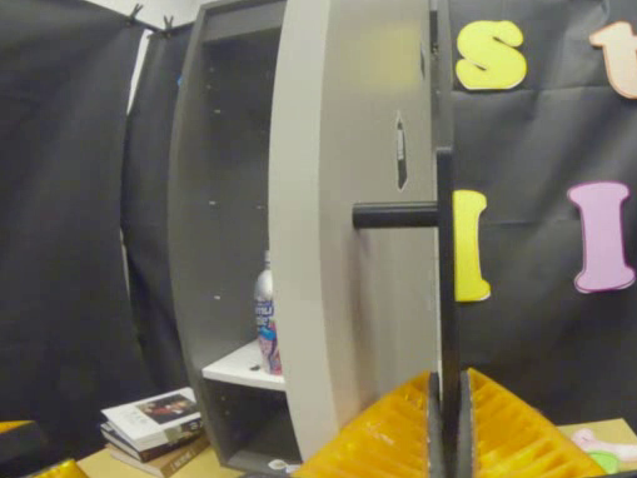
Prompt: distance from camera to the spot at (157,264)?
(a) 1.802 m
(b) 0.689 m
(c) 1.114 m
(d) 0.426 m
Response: c

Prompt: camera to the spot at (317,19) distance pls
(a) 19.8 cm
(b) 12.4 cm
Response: b

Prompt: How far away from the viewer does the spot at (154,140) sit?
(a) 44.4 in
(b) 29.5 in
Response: a

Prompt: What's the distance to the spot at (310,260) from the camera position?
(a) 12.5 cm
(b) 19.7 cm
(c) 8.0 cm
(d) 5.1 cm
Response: a

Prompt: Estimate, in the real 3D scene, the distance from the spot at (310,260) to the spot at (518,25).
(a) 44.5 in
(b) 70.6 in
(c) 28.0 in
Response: a

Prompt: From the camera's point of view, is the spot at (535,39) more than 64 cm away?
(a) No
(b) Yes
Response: b

